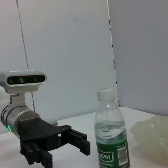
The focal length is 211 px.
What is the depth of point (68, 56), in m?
0.923
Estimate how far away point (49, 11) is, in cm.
87.5
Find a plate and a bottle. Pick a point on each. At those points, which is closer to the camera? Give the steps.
Plate: pixel (155, 134), depth ≈ 55.4 cm
Bottle: pixel (111, 133), depth ≈ 38.1 cm
Comparison: 38.1 < 55.4
Answer: bottle
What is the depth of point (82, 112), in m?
0.967
